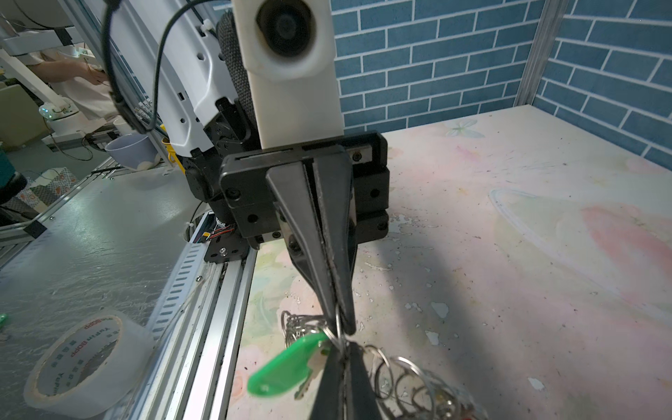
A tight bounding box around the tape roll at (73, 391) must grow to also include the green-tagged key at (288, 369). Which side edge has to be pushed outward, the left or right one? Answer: right
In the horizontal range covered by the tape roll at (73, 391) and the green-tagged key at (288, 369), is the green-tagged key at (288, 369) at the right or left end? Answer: right
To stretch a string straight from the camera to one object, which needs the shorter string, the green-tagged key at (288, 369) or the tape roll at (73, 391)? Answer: the green-tagged key
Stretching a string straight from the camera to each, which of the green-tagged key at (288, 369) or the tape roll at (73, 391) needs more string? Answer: the tape roll
